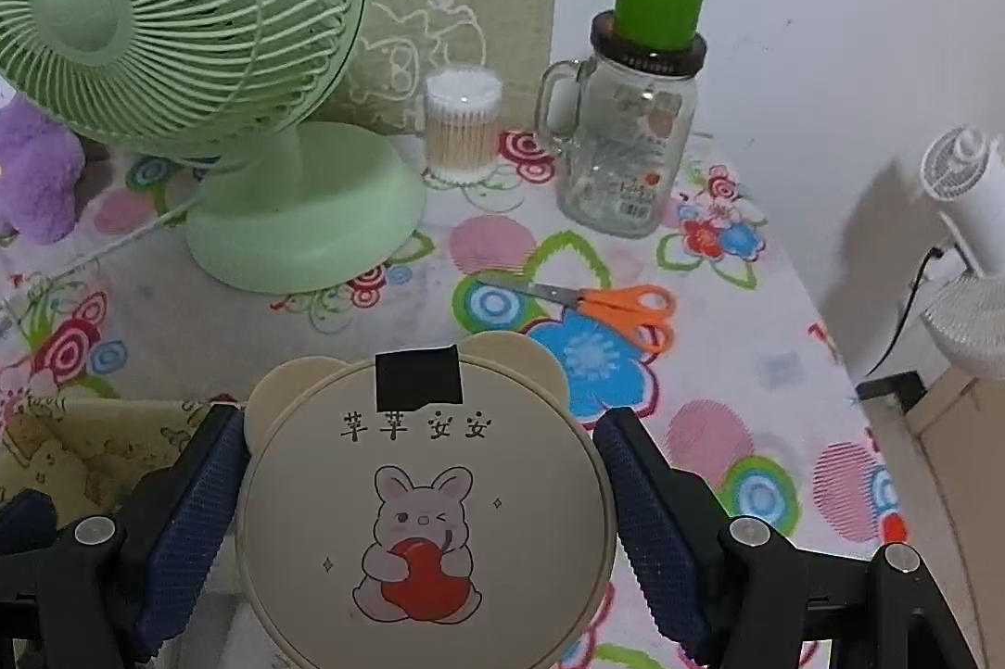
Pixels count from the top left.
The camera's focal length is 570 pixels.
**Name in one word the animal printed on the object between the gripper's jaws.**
Rabbit

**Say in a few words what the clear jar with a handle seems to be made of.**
Clear glass

**What's the span of the cotton swab tub at pixel x=462, y=123 along its longest direction (cm)? A rough figure will do. Return JSON.**
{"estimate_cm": 9}

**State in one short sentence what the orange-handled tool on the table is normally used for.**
It is used for cutting things such as paper or thread.

**Would you say the cotton swab tub at pixel x=462, y=123 is wider than 3 cm? Return JSON.**
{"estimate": true}

